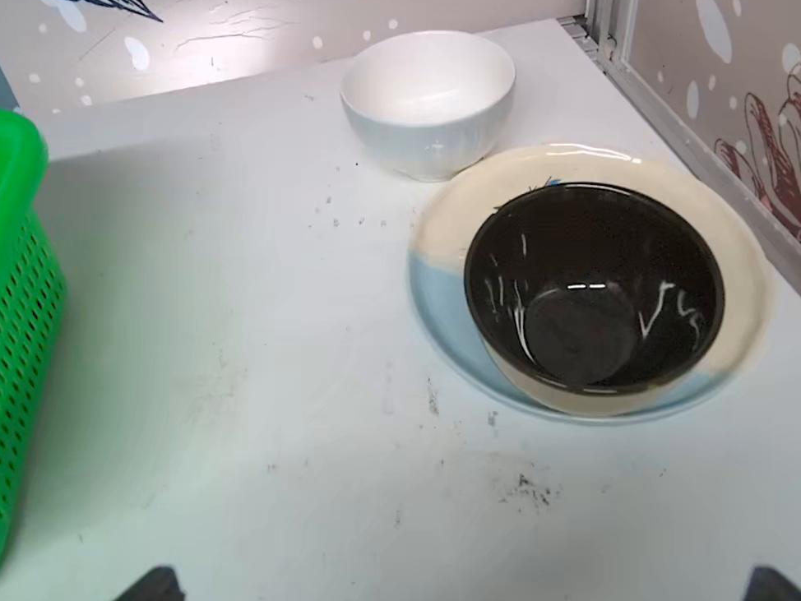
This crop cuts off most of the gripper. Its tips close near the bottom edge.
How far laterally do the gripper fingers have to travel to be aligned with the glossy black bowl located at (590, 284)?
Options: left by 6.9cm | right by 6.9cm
right by 6.9cm

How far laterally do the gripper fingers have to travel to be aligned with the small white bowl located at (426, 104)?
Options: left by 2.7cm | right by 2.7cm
left by 2.7cm

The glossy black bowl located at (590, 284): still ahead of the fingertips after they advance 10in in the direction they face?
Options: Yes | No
No

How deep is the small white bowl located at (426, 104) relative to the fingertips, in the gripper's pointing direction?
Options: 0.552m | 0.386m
0.386m

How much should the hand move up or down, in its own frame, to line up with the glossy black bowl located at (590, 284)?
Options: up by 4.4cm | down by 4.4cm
down by 4.4cm

